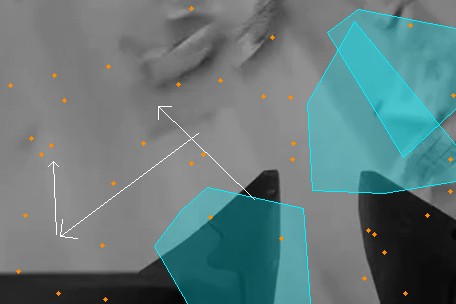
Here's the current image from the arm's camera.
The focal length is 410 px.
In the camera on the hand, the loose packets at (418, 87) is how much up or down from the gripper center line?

0.2 centimeters up

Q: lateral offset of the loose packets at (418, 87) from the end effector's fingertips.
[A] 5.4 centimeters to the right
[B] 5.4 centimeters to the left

A

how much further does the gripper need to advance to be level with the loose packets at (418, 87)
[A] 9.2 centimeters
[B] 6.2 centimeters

A

